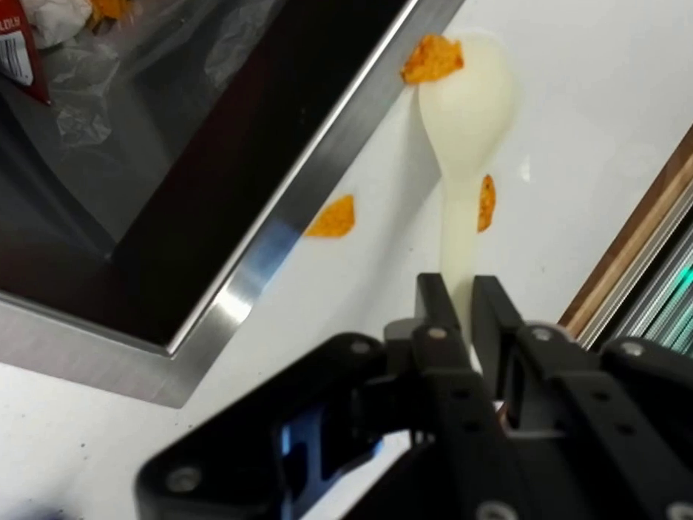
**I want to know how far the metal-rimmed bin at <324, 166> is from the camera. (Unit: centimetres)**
18.4 cm, roughly.

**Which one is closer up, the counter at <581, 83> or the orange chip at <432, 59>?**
That would be the orange chip.

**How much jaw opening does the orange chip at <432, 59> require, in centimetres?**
Somewhere near 1.5 cm.

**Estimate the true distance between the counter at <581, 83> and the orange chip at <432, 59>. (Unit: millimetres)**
~99 mm

